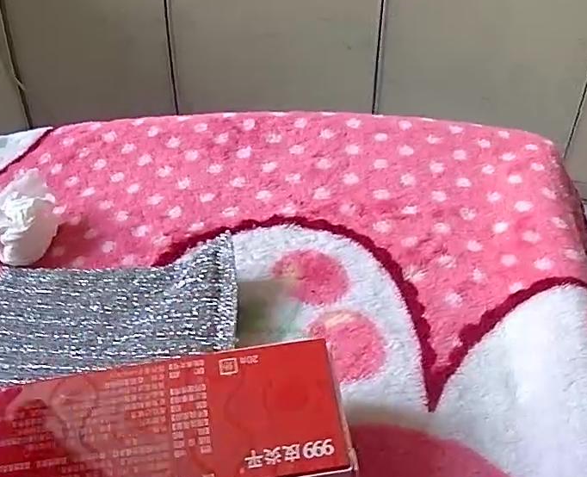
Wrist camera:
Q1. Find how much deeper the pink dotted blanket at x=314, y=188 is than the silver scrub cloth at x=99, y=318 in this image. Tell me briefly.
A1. 59 mm farther.

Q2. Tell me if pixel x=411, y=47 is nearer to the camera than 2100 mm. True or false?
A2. true

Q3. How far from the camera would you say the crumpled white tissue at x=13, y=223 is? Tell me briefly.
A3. Close to 228 mm.

